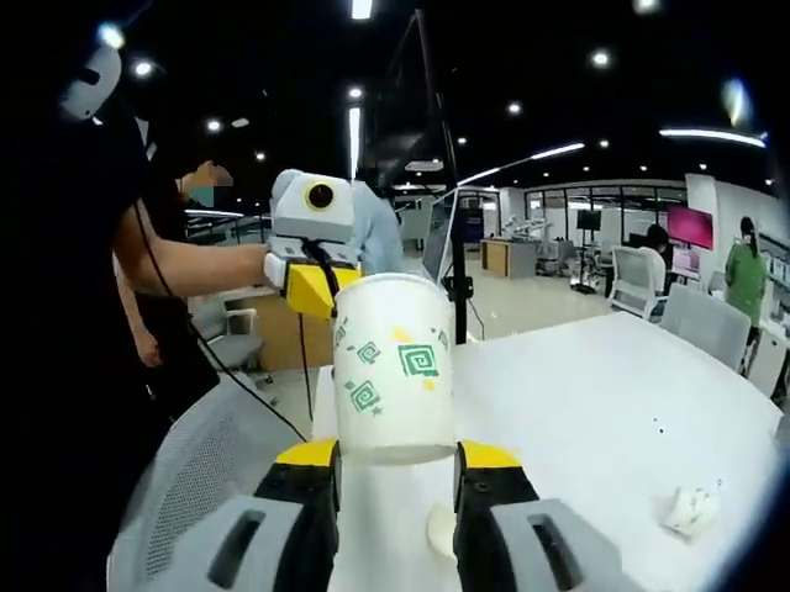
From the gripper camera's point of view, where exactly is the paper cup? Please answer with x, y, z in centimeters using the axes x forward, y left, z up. (10.4, 0.2, -2.1)
